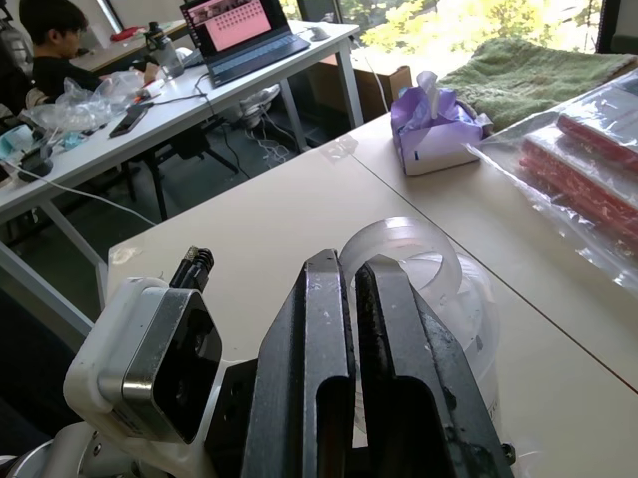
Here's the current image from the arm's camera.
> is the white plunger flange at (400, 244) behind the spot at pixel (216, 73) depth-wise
no
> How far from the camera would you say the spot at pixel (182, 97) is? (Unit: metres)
1.203 m
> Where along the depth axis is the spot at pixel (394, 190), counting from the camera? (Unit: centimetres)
46.8 cm
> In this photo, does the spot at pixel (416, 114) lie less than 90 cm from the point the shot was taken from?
yes
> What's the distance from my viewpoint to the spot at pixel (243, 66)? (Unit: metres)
1.231 m
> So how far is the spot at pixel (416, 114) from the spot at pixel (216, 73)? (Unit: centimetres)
100.8 cm
